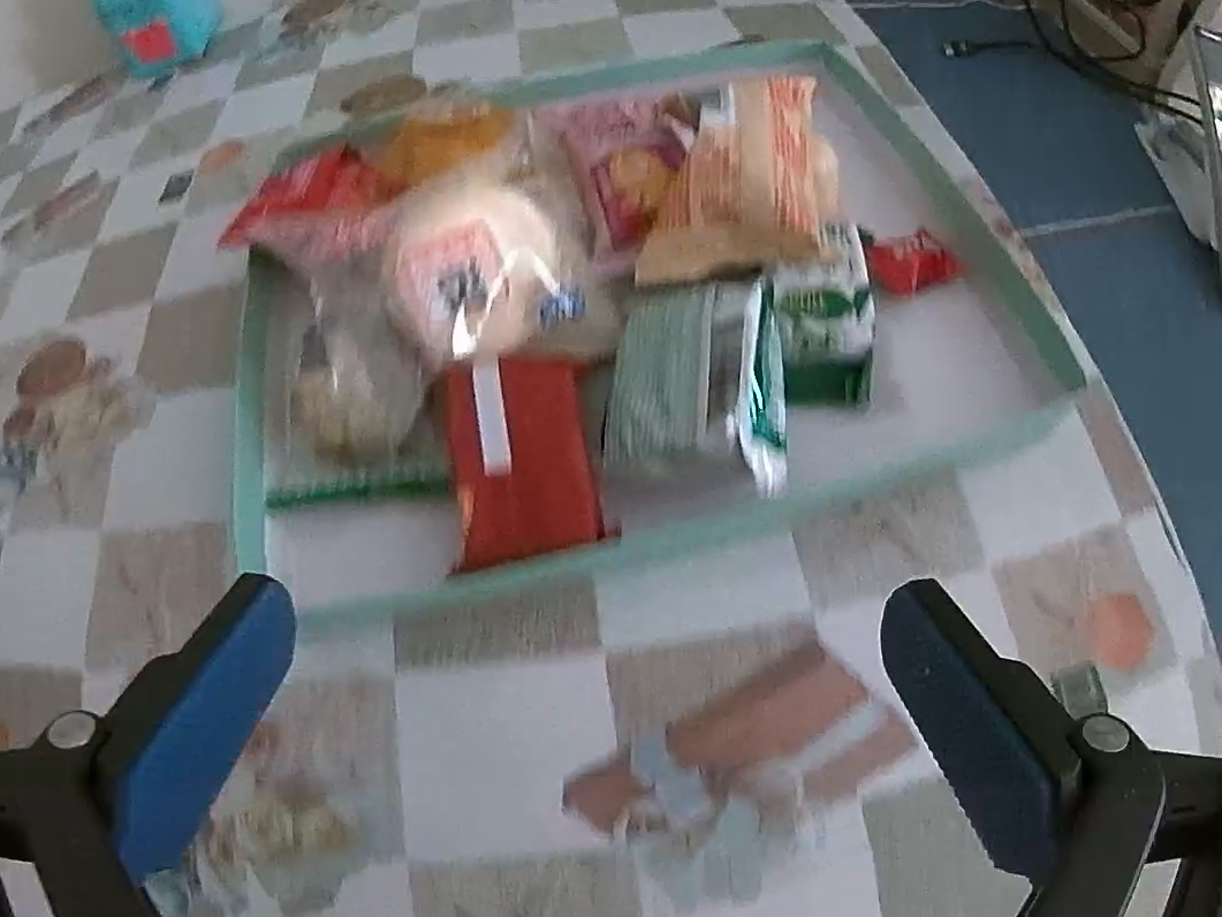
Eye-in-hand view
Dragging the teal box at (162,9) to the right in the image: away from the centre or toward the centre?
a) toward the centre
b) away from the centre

a

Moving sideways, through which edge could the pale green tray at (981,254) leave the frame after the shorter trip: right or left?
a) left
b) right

b

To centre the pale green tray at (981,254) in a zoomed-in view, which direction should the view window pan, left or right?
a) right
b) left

a

